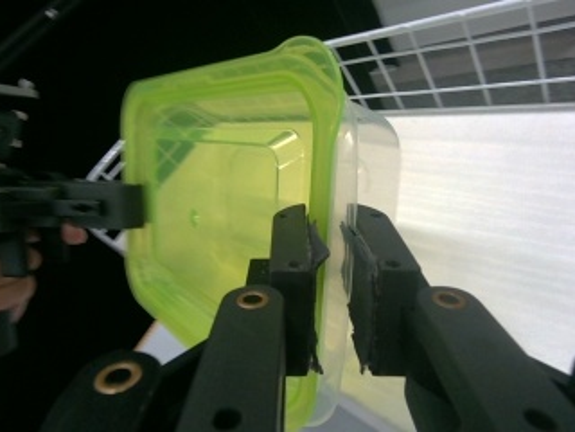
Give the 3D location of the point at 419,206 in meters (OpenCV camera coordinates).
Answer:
(0.138, -0.010, 0.405)

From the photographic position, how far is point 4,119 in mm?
235

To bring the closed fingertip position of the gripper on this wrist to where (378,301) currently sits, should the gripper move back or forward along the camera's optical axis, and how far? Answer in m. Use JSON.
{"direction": "back", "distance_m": 0.038}

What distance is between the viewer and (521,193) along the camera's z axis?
1.120 feet

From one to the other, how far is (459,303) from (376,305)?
15mm

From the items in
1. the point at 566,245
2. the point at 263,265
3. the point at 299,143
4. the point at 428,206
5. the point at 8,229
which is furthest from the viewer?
the point at 428,206

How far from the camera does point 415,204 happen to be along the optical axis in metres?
0.408

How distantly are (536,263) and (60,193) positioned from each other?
1.137ft

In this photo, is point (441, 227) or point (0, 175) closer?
point (0, 175)

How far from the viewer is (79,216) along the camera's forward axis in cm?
21.9

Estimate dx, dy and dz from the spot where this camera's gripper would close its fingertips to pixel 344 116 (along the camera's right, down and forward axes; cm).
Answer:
(0.4, -3.2, -1.3)

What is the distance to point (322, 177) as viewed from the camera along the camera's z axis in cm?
10.0

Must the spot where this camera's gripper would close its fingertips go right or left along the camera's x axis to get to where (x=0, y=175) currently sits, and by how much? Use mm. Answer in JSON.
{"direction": "left", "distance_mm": 179}

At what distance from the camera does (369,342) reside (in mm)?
76

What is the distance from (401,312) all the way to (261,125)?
129mm

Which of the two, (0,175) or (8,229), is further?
(0,175)

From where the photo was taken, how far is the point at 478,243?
0.350 metres

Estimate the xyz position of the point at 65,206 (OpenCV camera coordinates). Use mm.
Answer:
(-120, -5, 213)

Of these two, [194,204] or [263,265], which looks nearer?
[263,265]

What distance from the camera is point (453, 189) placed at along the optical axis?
38.7 centimetres

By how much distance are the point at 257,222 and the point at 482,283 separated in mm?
240

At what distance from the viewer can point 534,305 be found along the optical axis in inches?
11.87

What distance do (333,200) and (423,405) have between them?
5.0cm

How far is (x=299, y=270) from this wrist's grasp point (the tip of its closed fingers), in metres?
0.038

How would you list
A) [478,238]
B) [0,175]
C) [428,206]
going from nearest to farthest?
[0,175] < [478,238] < [428,206]

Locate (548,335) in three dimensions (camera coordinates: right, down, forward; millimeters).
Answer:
(196, 89, 286)

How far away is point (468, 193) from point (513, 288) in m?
0.101
